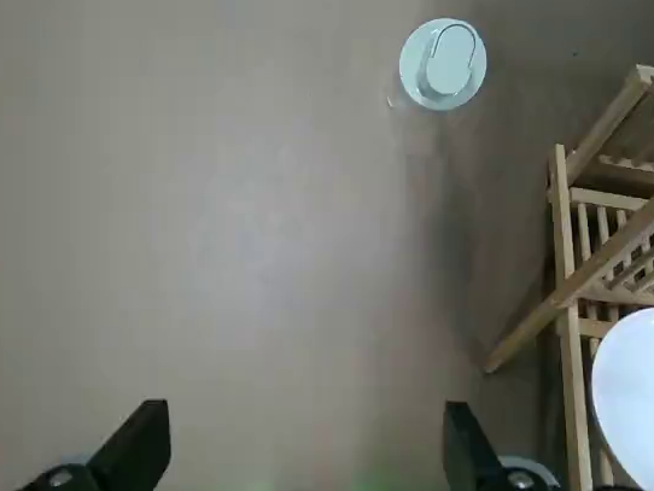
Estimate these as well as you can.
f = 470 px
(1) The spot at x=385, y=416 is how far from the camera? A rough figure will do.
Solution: 0.66 metres from the camera.
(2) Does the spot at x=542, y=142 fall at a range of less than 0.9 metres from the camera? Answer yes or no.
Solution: Yes.
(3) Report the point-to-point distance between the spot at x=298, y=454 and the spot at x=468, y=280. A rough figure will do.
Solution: 0.36 metres
